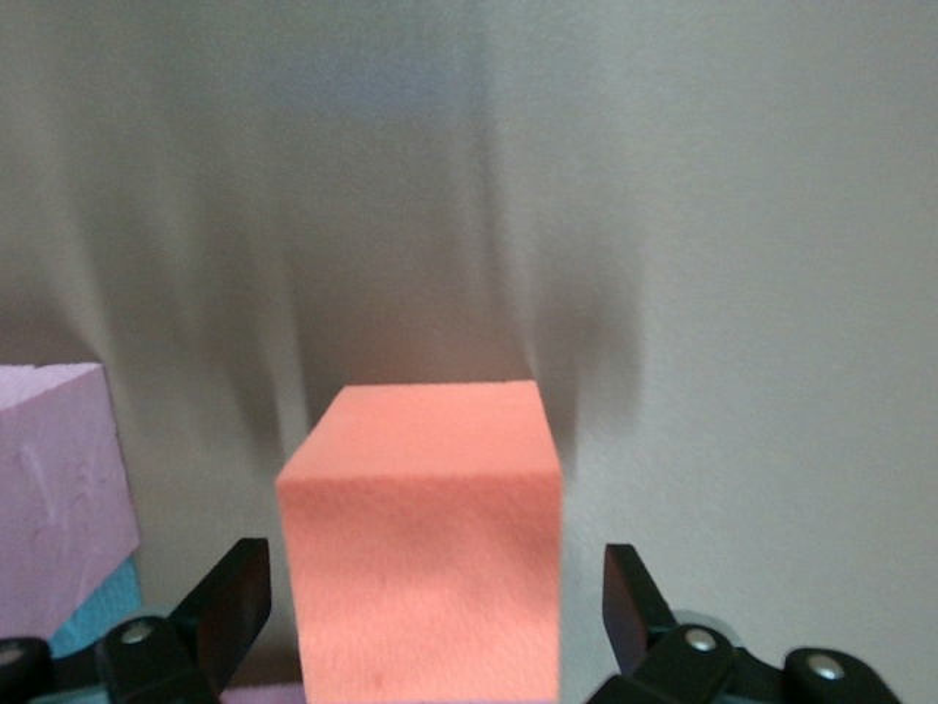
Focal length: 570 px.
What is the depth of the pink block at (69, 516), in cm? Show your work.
Physical span: about 7.0 cm
Edges: (69, 365), (69, 615)
Span in the image = 615 - 365 = 250 px
Distance = focal length * physical span / span in the image = 570 * 7.0 / 250 = 16.0 cm
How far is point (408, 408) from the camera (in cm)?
15.4
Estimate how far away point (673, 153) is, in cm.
15.7
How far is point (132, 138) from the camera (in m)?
0.16
